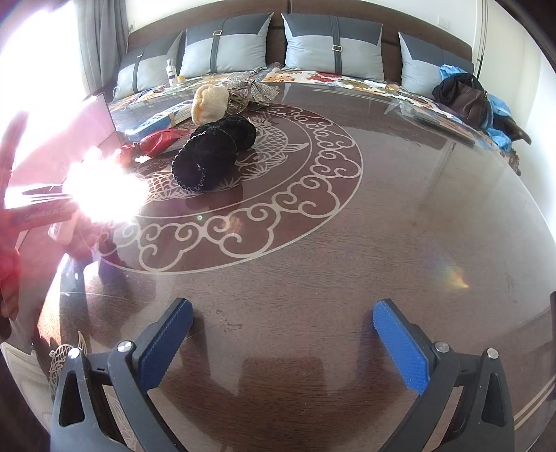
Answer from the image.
Input: If I'm looking through this camera, how far away is pixel x=211, y=376?
Output: From where the picture was taken, pixel x=211, y=376 is about 9.2 centimetres away.
Input: how far is pixel x=276, y=290 from pixel x=189, y=301 in real life
Output: Between pixel x=189, y=301 and pixel x=276, y=290, the distance is 5.1 centimetres.
Input: Give me the range from the camera to pixel x=374, y=308.
Output: The z-distance from the camera to pixel x=374, y=308 is 10.9 centimetres.
Input: What is the distance between the camera and pixel x=317, y=82?
Output: The distance between the camera and pixel x=317, y=82 comes out to 68.8 centimetres.
Input: How far is it from pixel x=317, y=82 over to pixel x=434, y=206?
Output: The distance separating pixel x=317, y=82 and pixel x=434, y=206 is roughly 79.3 centimetres.
Input: Find out if pixel x=434, y=206 is farther than 30 centimetres from the camera
Output: No.
